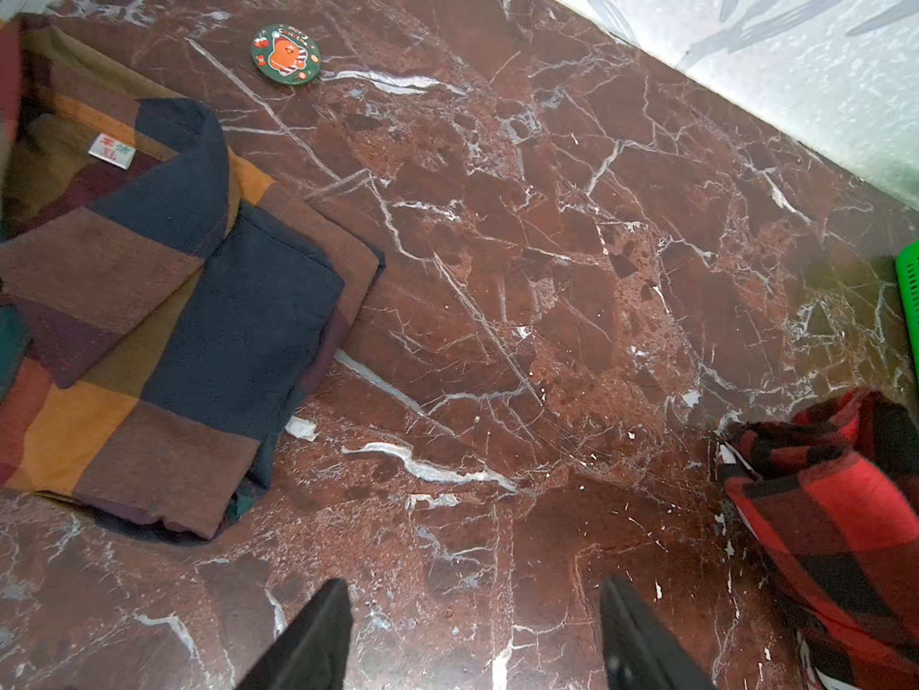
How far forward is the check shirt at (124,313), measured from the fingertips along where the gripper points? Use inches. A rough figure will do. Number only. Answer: 6
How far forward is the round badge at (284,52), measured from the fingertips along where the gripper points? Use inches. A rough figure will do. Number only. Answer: 13
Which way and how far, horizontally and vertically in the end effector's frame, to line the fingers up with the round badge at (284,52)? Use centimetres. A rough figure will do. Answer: 14 to the left, 15 up
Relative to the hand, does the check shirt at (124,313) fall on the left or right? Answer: left
